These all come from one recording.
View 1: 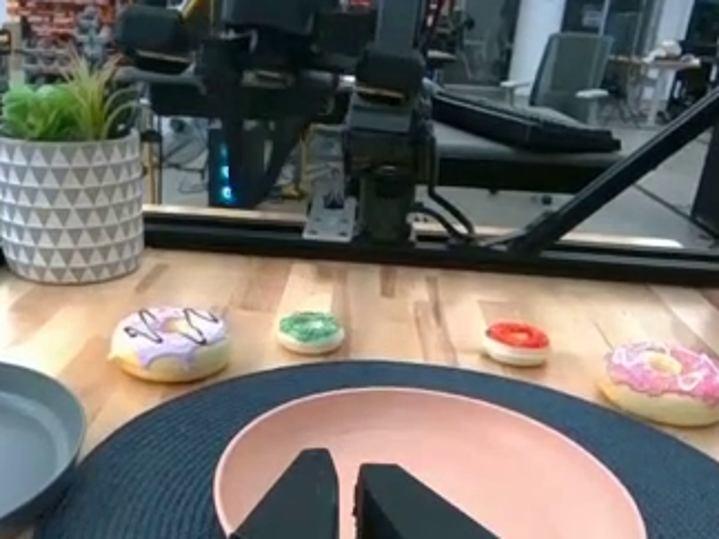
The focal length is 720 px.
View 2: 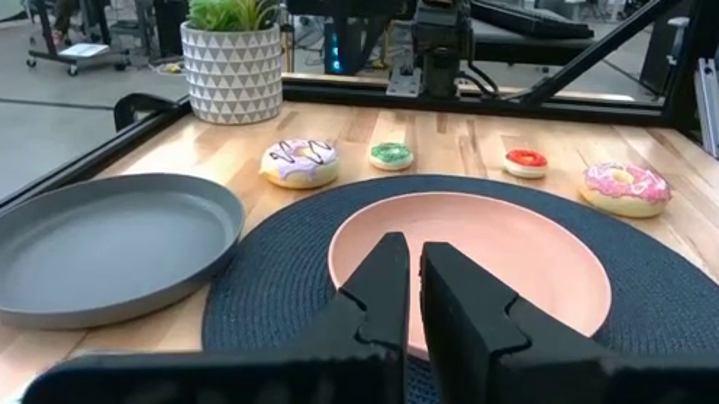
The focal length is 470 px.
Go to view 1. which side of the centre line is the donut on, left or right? Right
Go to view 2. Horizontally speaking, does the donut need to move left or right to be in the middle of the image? Left
